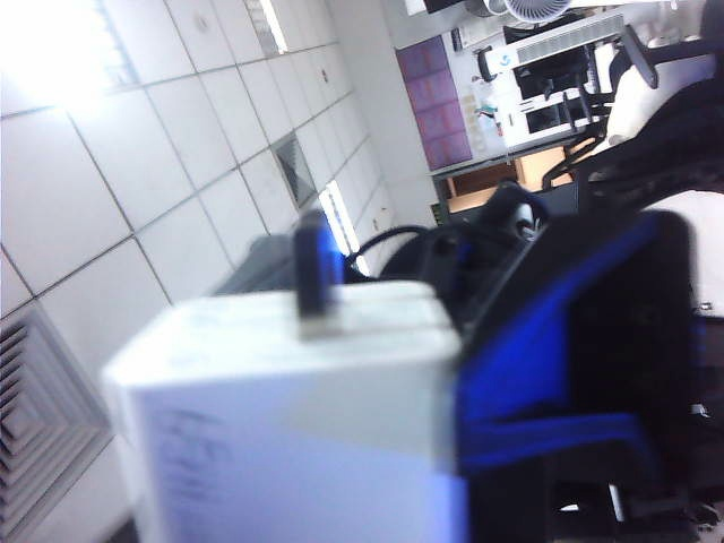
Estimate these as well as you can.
Where along the depth axis is point (231, 132), counting from the camera?
Options: 6.50 m | 3.06 m
-> 3.06 m
Order point (308, 113) and point (217, 190) by distance to the camera: which is closest?
Options: point (217, 190) | point (308, 113)
-> point (217, 190)
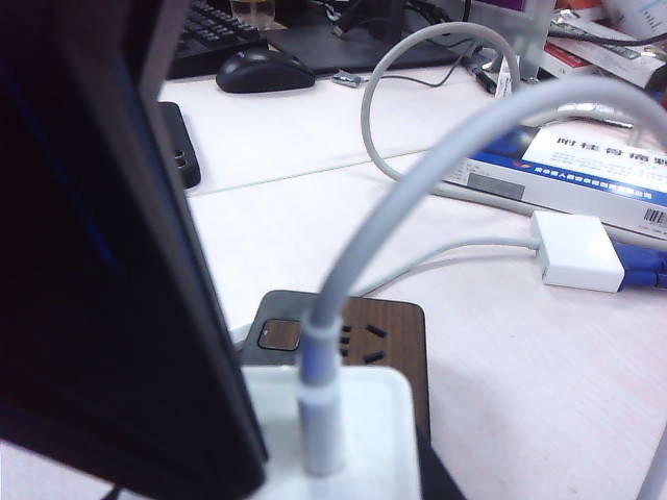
Where along the depth axis is point (455, 73), counting from the camera?
Options: 1.15 m | 0.33 m | 0.62 m
-> 0.62 m
Order point (442, 373) and point (352, 72) by distance to the camera: which is closest?
Options: point (352, 72) | point (442, 373)
-> point (442, 373)
